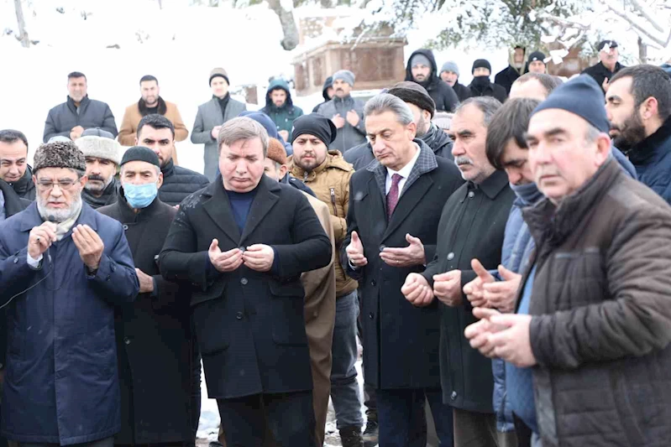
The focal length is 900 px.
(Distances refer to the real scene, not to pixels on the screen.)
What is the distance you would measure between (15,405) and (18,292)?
0.61m

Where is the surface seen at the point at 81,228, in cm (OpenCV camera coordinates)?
(-134, 3, 476)

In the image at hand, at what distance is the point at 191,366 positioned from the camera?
556 cm

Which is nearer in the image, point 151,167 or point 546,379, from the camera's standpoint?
point 546,379

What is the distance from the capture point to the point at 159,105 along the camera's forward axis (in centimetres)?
1133

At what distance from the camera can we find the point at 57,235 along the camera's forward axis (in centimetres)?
498

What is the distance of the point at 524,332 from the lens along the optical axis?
2.92 meters

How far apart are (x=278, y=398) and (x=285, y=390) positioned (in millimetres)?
117

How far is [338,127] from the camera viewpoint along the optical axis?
1073 centimetres

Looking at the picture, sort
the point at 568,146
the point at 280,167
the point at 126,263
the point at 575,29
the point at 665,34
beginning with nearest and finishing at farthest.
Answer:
the point at 568,146, the point at 126,263, the point at 280,167, the point at 665,34, the point at 575,29

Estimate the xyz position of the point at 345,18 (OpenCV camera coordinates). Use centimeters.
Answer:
(29, -588, 2580)

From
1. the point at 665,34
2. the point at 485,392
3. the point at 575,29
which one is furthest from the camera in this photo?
the point at 575,29

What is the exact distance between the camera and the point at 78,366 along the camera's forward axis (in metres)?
4.85

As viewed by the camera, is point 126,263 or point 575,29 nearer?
point 126,263

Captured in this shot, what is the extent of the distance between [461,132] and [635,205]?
5.58 ft

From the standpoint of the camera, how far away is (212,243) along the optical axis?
483cm

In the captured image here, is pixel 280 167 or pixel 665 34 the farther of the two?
pixel 665 34

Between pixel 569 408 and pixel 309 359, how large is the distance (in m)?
2.45

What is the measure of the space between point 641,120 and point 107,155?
11.9 feet

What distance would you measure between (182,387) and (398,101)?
7.03 ft

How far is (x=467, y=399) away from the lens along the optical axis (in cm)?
434

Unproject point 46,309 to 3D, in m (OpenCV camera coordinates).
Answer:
(-1.56, 0.47, 4.88)

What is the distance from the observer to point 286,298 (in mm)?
5066
